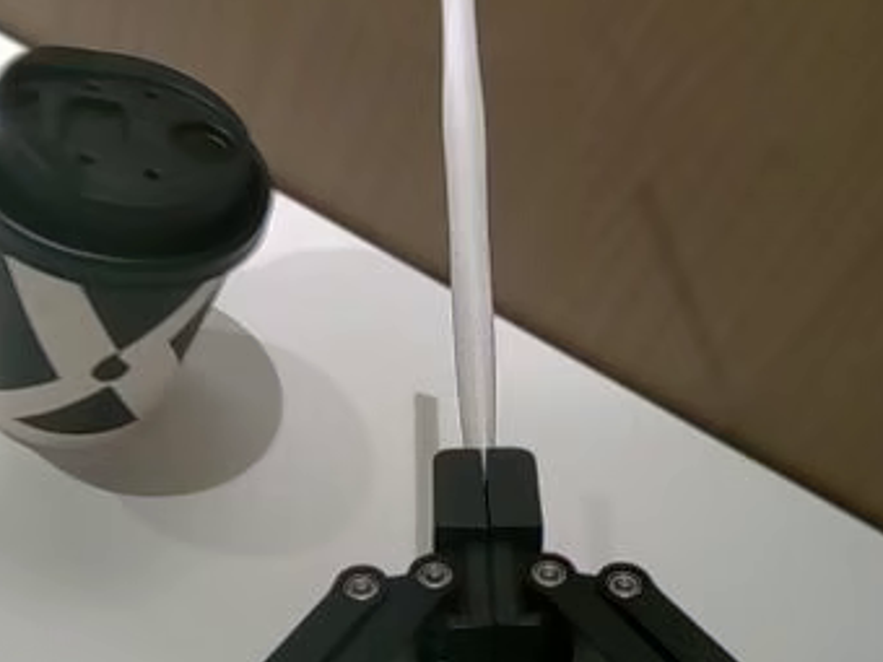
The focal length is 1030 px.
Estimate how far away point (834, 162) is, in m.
0.376
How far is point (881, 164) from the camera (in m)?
0.370
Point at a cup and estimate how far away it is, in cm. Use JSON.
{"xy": [105, 175], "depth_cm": 25.5}
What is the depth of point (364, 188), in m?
0.444
